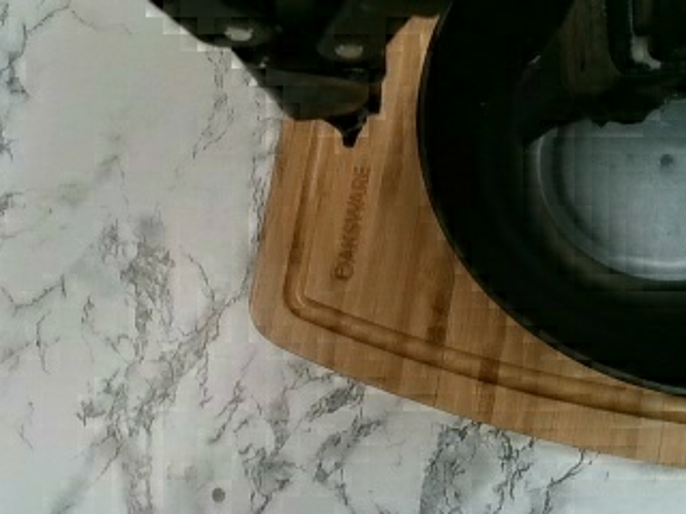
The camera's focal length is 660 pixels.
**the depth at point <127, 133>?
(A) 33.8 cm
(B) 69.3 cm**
A

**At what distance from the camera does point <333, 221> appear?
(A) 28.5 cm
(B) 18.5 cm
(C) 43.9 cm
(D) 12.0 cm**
A

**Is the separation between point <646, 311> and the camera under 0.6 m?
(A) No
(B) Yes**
B

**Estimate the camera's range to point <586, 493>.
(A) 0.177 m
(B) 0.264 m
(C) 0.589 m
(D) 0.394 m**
B

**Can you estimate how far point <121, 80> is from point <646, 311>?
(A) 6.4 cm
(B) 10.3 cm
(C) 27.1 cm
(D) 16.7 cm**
C

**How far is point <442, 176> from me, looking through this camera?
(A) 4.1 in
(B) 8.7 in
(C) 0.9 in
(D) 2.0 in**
B

